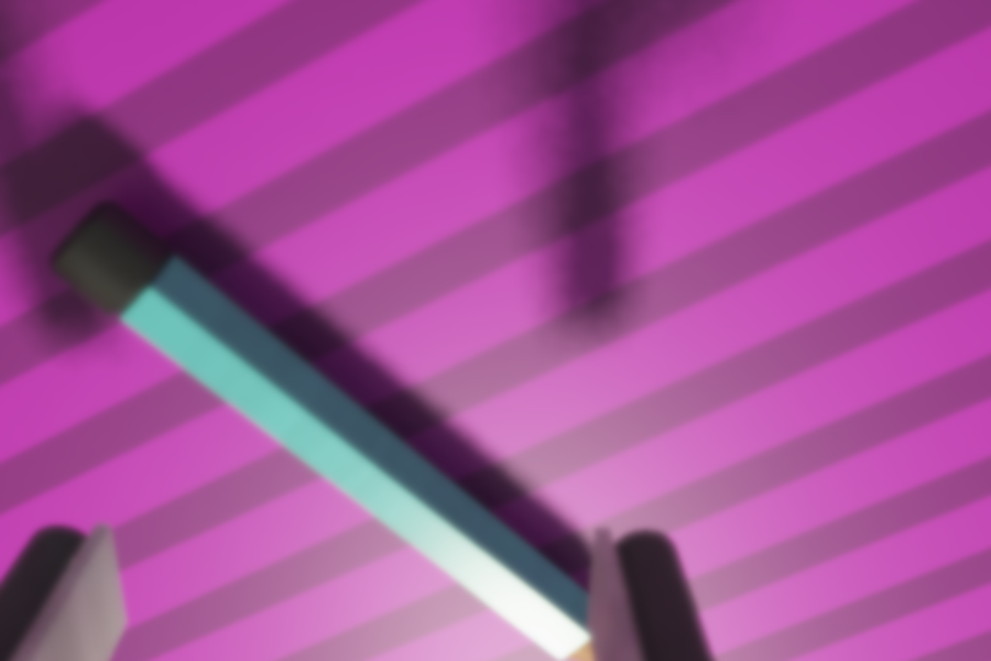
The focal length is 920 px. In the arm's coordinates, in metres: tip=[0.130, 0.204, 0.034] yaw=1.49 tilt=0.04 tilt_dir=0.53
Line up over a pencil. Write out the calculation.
Pencil: pixel (316, 421)
Where the gripper would land: (363, 506)
Gap right in the picture ≈ -0.004 m
Gap up in the picture ≈ 0.012 m
Picture right, in the arm's axes = (cos(yaw), sin(yaw)) = (cos(1.49), sin(1.49)) = (0.081, 0.997)
Picture up, in the arm's axes = (-sin(yaw), cos(yaw)) = (-0.997, 0.081)
Move = gap right × picture right + gap up × picture up = -0.004 × (0.081, 0.997) + 0.012 × (-0.997, 0.081) = (-0.012, -0.003) m
Goal = tip + move = (0.130, 0.204) + (-0.012, -0.003) = (0.118, 0.201) m
Distance to move = √((-0.012)² + (-0.003)²) = 0.012 m
Lined up already (within 0.02 m)? 0.012 < 0.02, so yes
